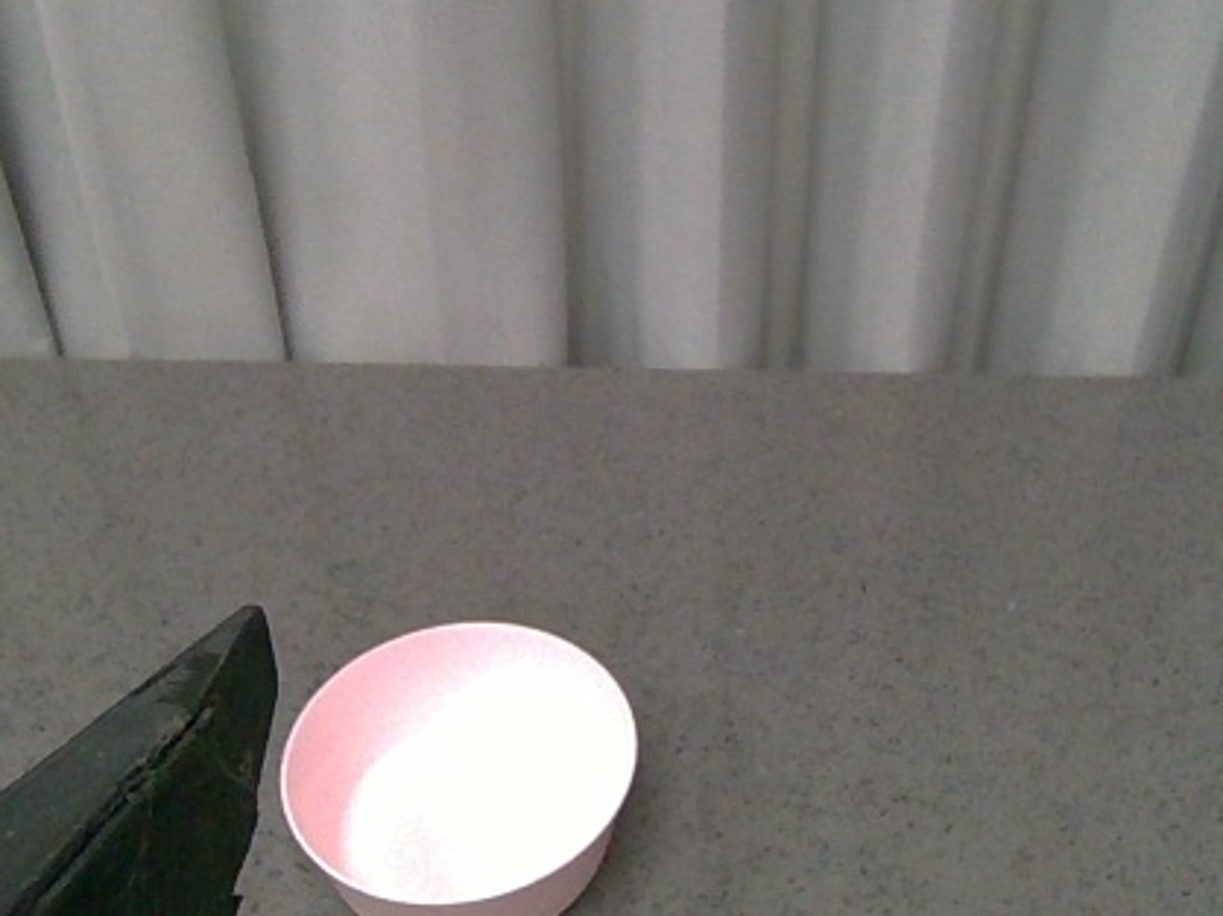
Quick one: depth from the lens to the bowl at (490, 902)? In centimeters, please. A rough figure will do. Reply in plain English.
The bowl at (490, 902) has a depth from the camera of 36 centimeters.
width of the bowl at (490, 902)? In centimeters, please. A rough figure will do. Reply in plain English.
A grasp on the bowl at (490, 902) requires a jaw opening of about 12 centimeters.
